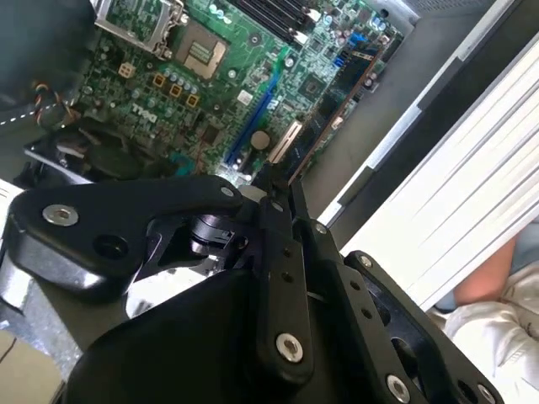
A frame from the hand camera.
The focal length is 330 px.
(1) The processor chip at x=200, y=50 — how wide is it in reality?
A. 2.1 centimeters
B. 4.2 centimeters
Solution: B
